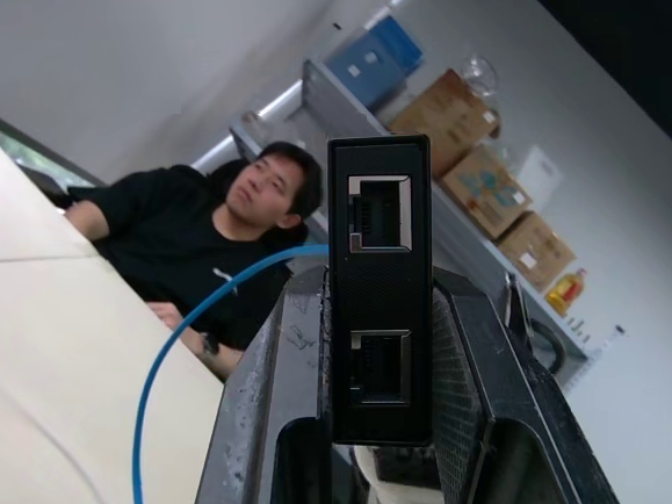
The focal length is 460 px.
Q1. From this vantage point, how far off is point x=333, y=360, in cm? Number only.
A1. 8.2

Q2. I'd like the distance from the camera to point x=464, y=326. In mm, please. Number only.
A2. 72

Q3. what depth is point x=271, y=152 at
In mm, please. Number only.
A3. 1135

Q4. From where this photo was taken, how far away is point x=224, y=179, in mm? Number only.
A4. 1147

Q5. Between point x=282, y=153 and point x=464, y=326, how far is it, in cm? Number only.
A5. 109.8

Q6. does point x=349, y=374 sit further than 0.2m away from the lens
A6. no

